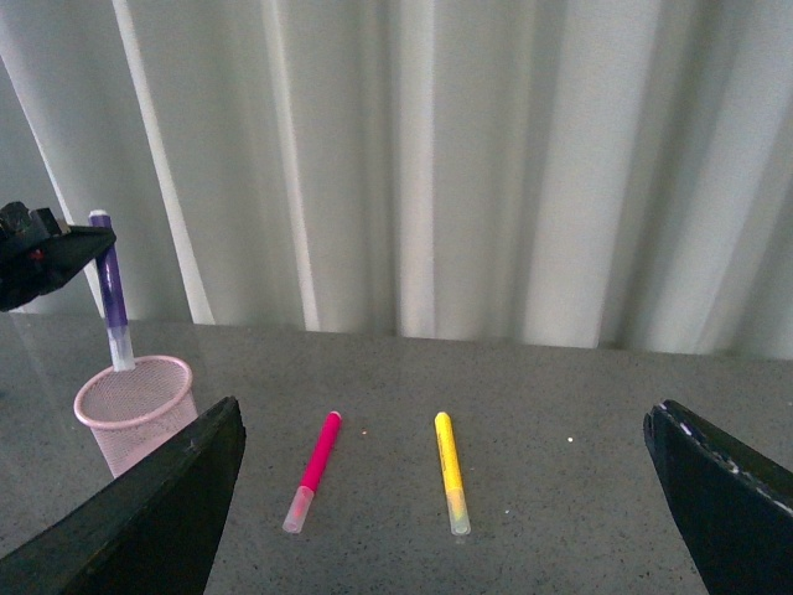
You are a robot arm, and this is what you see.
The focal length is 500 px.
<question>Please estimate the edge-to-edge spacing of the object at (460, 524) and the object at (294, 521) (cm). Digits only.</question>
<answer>10</answer>
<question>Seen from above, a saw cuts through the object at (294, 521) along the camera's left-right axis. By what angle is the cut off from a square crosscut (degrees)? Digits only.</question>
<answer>10</answer>
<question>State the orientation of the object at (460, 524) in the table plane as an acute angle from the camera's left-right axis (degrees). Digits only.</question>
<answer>88</answer>
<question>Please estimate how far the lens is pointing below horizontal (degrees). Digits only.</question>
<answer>27</answer>
